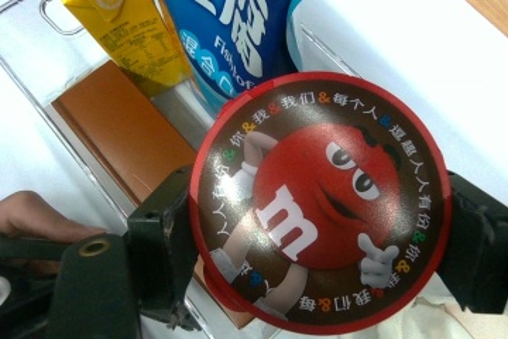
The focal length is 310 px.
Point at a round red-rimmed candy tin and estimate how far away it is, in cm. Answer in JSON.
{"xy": [319, 185], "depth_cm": 8.0}
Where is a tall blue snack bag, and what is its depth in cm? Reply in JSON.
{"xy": [230, 30], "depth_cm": 12.8}
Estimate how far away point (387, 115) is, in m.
0.081
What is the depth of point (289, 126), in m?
0.082
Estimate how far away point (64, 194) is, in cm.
24.3
